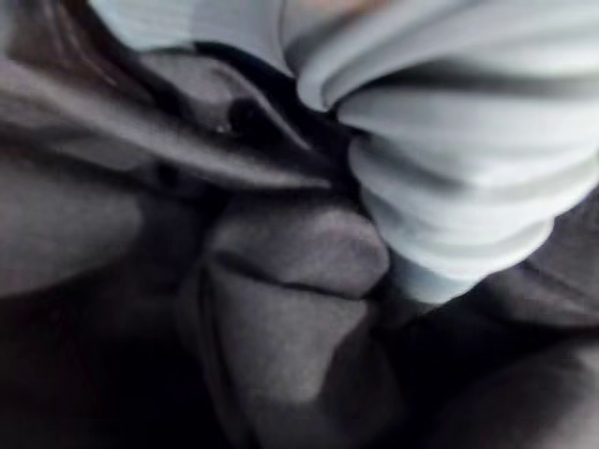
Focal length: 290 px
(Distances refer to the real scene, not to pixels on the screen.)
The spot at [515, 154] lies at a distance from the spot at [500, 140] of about 0.8 cm.
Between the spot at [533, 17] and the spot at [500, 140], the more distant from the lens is the spot at [500, 140].
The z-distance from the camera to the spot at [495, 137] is 8.5 cm.
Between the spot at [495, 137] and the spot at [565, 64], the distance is 2.1 cm.
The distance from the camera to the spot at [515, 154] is 8.9 cm.
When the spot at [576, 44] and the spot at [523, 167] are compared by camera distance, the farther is the spot at [523, 167].
